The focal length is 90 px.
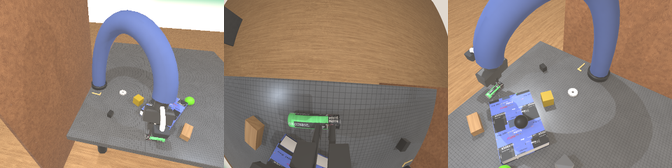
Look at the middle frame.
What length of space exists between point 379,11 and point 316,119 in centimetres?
151.2

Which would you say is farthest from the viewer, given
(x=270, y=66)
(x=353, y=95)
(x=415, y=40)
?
(x=415, y=40)

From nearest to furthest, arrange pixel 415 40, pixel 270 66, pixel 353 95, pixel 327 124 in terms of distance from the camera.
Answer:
1. pixel 327 124
2. pixel 353 95
3. pixel 270 66
4. pixel 415 40

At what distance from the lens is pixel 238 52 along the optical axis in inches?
29.61

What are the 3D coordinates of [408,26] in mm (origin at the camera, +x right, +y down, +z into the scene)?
(1215, -957, 969)

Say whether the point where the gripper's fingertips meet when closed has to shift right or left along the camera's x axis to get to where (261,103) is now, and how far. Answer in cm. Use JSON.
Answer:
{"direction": "left", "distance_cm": 11.5}

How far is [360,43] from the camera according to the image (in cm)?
90.9

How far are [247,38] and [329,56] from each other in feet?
4.291

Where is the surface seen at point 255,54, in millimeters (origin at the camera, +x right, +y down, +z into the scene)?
(-1025, -371, 798)

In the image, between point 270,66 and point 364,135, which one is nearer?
point 364,135

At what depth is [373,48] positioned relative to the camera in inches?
36.38

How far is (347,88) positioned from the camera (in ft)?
0.423

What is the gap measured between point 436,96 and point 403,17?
1513mm

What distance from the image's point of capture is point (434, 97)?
154 mm

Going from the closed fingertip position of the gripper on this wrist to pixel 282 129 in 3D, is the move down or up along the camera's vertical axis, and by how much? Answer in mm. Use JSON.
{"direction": "down", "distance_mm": 27}

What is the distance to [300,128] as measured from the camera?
0.411 ft

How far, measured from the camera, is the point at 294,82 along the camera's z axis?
122 mm

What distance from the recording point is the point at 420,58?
1.007 m

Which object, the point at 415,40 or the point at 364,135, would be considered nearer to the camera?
the point at 364,135

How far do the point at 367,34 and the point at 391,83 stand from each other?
0.636 metres

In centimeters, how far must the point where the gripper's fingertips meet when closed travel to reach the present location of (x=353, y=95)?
6.0

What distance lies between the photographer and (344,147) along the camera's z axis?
63 mm

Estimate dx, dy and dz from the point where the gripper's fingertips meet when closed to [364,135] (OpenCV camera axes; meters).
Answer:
(0.061, 0.040, 0.037)

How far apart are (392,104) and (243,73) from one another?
5.011ft

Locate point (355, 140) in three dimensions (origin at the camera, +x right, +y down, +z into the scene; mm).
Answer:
(33, 97, 134)

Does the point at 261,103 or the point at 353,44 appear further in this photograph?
the point at 353,44

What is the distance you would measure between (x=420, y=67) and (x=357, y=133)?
1630 millimetres
